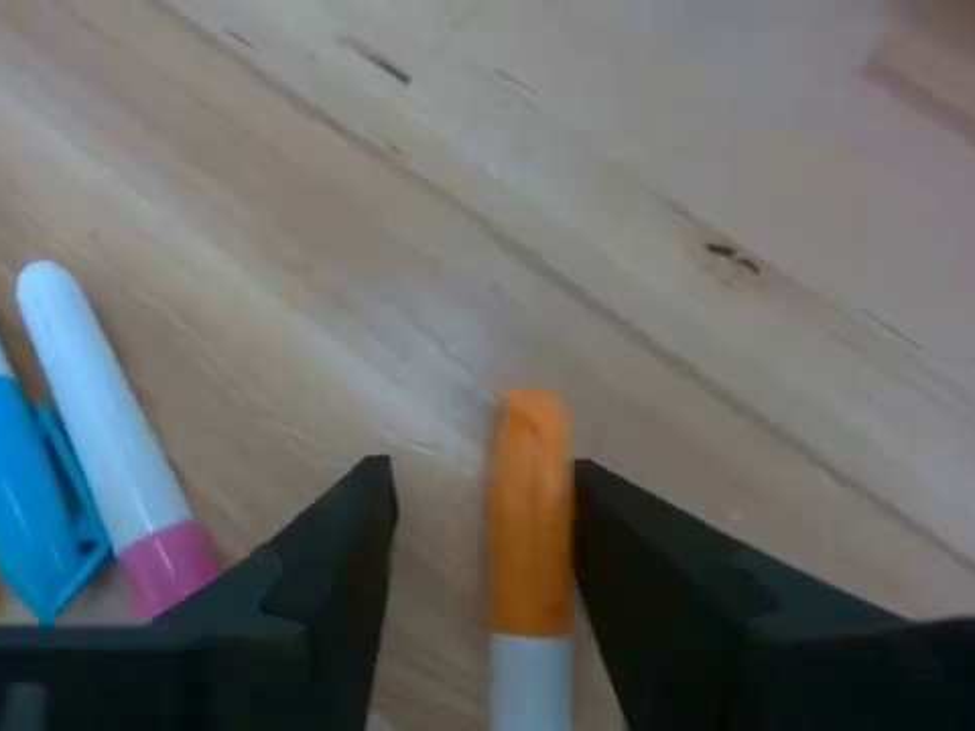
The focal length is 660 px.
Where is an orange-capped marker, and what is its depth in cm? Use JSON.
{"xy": [529, 533], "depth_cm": 9.5}
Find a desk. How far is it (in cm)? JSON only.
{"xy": [738, 183], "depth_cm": 11.9}
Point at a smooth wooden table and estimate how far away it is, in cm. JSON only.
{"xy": [679, 183], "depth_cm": 11.8}
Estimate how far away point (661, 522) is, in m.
0.080
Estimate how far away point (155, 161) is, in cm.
11.1
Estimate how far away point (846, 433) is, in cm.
11.1
